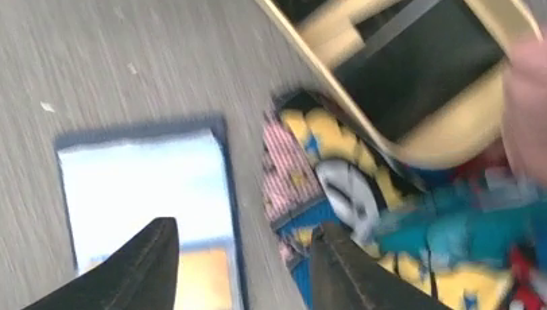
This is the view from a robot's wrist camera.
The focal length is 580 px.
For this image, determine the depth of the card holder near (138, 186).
13.4 in.
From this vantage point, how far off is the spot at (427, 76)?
13.3 in.
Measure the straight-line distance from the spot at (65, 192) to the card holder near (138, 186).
1.8 in.
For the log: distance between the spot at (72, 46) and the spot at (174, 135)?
3.4 in.
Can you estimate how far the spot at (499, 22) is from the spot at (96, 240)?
10.4 in.
